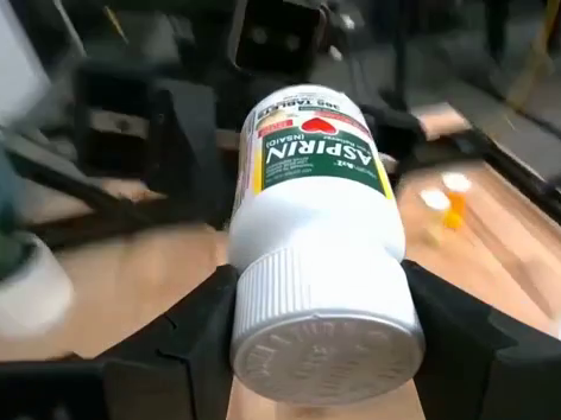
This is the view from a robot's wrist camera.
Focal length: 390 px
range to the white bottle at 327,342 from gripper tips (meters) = 0.033
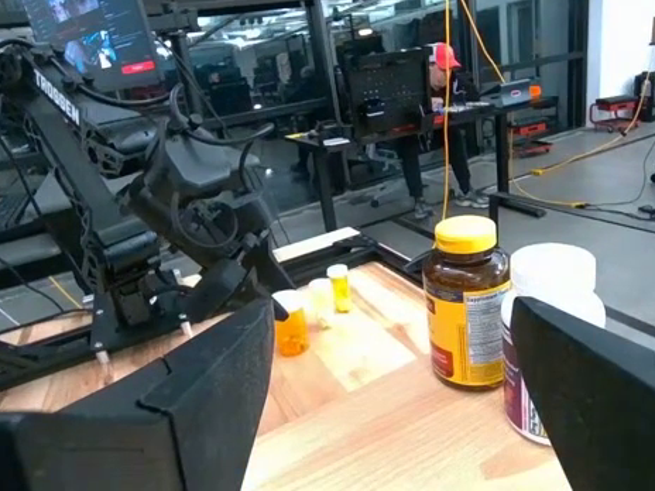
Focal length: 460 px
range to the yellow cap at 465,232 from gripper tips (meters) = 0.250
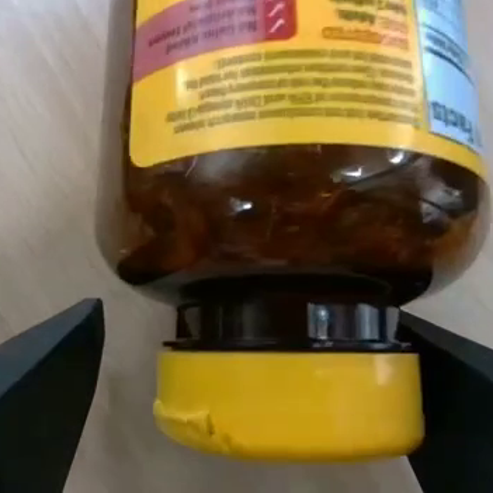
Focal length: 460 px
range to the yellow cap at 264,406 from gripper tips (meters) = 0.046
